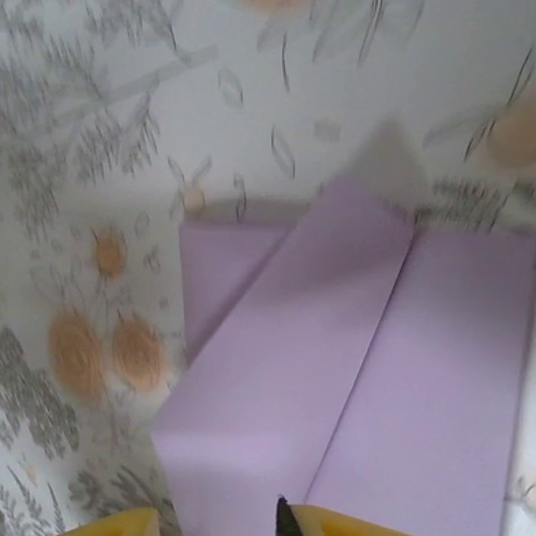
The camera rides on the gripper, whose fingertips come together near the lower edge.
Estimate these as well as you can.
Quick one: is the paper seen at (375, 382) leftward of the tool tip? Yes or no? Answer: No
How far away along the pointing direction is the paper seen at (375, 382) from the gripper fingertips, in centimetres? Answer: 4.7
